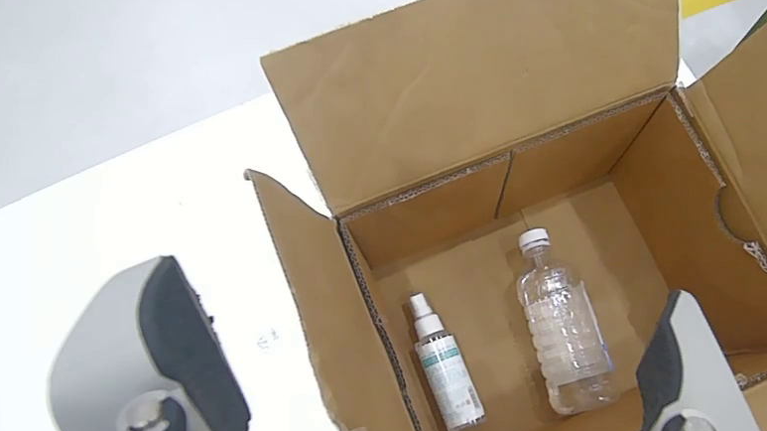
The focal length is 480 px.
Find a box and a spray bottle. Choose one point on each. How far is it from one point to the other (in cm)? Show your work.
Box: pixel (508, 72), depth ≈ 35.0 cm
Spray bottle: pixel (443, 366), depth ≈ 45.9 cm
Offset in the image plane ≈ 24.4 cm
Depth offset = 45.9 - 35.0 = 10.9 cm
Straight-line distance = √(offset in the image plane² + depth offset²) = √(24.4² + 10.9²) = 26.7 cm
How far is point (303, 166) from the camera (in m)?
0.556
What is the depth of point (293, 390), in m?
0.496
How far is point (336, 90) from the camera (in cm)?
32.5
